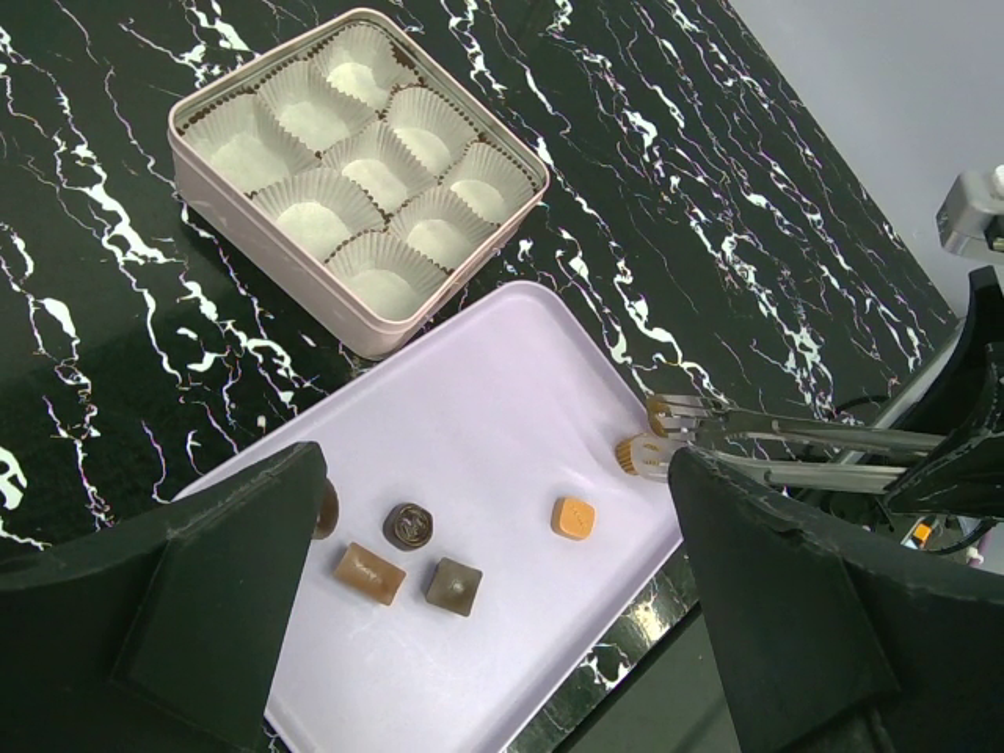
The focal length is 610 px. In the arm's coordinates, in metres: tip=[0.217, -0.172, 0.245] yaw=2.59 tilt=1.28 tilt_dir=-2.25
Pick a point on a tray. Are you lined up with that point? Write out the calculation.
Tray: pixel (499, 416)
Spot straight below the gripper: (350, 555)
Offset right in the image ≈ 0.092 m
Offset up in the image ≈ 0.098 m
Image right, in the arm's axes = (cos(yaw), sin(yaw)) = (cos(2.59), sin(2.59)) = (-0.852, 0.524)
Image up, in the arm's axes = (-sin(yaw), cos(yaw)) = (-0.524, -0.852)
Move = offset right · image right + offset up · image up = 0.092 · (-0.852, 0.524) + 0.098 · (-0.524, -0.852) = (-0.130, -0.035) m
Target = tip + move = (0.217, -0.172) + (-0.130, -0.035) = (0.087, -0.207) m
Distance to move = √((-0.130)² + (-0.035)²) = 0.135 m
Lined up (within 0.02 m)? 0.135 ≥ 0.02, so no
